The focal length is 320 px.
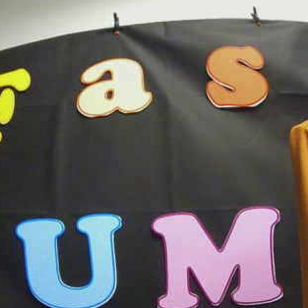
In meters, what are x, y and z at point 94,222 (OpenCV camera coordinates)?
(-0.170, 0.222, 0.892)

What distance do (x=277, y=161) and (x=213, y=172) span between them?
0.642 feet

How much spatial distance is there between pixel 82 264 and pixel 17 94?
67.5 centimetres

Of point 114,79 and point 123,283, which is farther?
point 114,79

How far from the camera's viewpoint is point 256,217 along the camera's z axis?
86.0 centimetres

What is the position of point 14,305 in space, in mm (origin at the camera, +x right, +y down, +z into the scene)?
(-450, 525, 838)

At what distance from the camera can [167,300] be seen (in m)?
0.816

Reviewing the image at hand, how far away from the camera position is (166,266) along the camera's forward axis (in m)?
0.845

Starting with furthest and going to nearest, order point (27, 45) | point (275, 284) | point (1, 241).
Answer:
point (27, 45) → point (1, 241) → point (275, 284)

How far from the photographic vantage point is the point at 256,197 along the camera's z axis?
87.7cm

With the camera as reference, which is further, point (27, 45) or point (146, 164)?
point (27, 45)

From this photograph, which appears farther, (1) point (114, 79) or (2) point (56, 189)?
(1) point (114, 79)

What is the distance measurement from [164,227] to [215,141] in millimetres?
321

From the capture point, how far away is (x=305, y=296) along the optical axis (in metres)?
0.359

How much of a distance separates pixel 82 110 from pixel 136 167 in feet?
0.887

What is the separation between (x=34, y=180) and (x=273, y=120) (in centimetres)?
75.6

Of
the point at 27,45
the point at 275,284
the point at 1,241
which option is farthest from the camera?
the point at 27,45

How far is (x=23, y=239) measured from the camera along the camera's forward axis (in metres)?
0.893

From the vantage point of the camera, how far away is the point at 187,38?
3.371 feet

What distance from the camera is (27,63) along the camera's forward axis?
1.058 meters

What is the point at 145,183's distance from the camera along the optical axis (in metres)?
0.912

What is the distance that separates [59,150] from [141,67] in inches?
15.52

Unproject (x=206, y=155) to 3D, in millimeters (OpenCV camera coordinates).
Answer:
(149, 4, 920)
